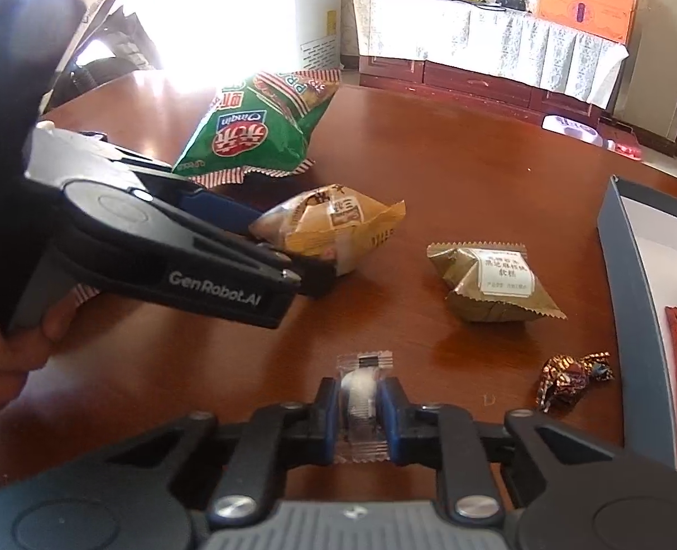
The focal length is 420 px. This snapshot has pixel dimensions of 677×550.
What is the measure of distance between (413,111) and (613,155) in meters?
0.232

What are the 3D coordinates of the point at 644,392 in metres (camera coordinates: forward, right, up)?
(0.138, 0.133, -0.051)

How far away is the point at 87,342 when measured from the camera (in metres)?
0.196

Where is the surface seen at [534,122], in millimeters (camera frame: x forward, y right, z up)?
(1608, 865, 688)

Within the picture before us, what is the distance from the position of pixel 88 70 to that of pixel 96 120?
823 mm

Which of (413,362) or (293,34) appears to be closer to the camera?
(413,362)

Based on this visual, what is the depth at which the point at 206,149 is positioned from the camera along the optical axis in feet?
0.805

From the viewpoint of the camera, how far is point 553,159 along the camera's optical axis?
1.149 feet

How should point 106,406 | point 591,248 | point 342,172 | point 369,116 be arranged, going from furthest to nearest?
point 369,116, point 342,172, point 591,248, point 106,406

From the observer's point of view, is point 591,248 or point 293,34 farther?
point 293,34

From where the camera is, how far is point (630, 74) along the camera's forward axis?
1.478 m

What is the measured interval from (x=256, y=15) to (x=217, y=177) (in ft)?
6.020

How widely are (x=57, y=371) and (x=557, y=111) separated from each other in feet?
6.209

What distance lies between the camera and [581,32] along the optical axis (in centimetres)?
122.9

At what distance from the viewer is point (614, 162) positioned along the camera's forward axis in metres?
0.354

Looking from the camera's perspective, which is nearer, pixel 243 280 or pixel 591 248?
pixel 243 280

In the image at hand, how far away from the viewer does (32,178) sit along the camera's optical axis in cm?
9.8

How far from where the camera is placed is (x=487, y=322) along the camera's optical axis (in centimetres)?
20.5

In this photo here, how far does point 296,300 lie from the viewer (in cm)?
21.8

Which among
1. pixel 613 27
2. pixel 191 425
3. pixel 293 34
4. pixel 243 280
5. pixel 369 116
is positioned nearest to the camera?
pixel 191 425

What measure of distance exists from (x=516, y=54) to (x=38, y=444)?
1.870m

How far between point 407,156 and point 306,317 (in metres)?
0.199

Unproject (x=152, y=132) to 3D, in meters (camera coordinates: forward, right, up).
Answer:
(0.416, -0.213, 0.163)
